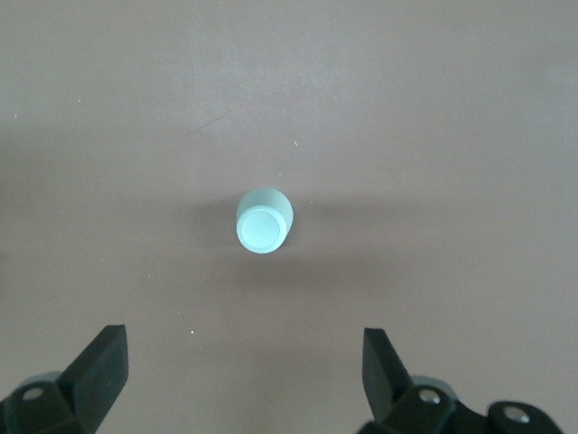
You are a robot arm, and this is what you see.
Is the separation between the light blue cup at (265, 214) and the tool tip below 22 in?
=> yes
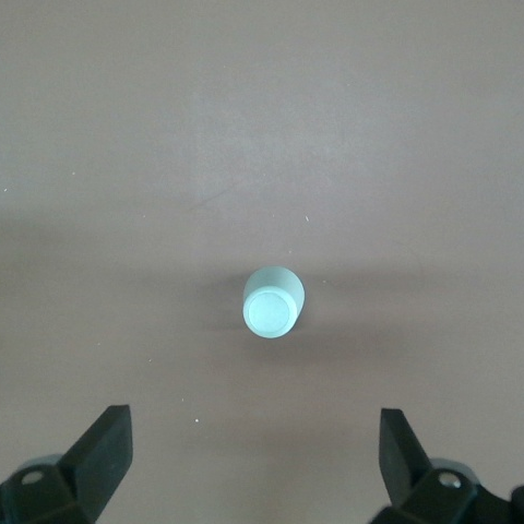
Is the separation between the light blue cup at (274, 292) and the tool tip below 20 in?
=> yes
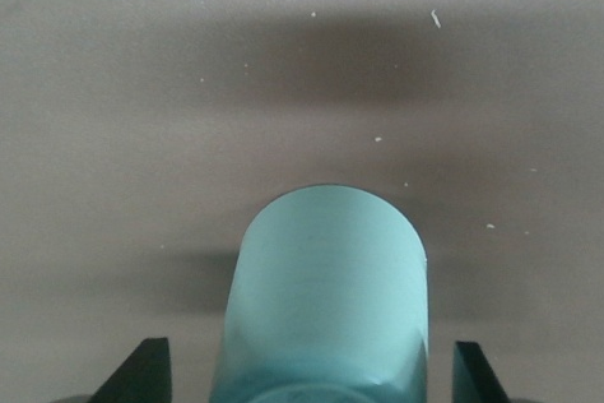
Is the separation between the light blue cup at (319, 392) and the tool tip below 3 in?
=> yes
